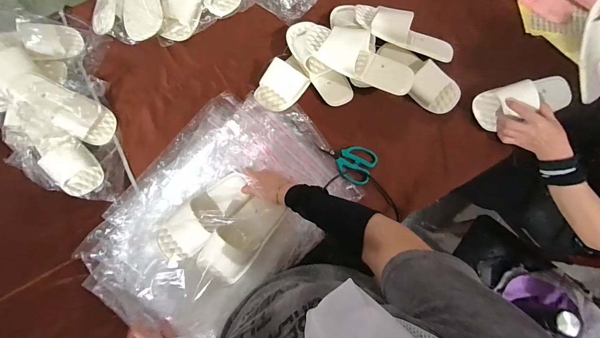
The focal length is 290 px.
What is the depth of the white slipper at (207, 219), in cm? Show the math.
Opposite edges: (164, 253), (243, 177)
Real size across the view ≈ 22.7 cm
Apparent size = √((243 − 164)² + (253 − 177)²) = 110 px
Depth = focal length × real size ÷ apparent size = 290 × 22.7 ÷ 110 = 59.8 cm
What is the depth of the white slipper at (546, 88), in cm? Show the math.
Opposite edges: (474, 117), (569, 84)
Real size across the view ≈ 23.3 cm
Apparent size = √((569 − 474)² + (117 − 84)²) = 101 px
Depth = focal length × real size ÷ apparent size = 290 × 23.3 ÷ 101 = 66.9 cm
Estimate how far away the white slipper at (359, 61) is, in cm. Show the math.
Opposite edges: (326, 39), (413, 82)
Real size across the view ≈ 22.6 cm
Apparent size = √((413 − 326)² + (82 − 39)²) = 97 px
Depth = focal length × real size ÷ apparent size = 290 × 22.6 ÷ 97 = 67.6 cm
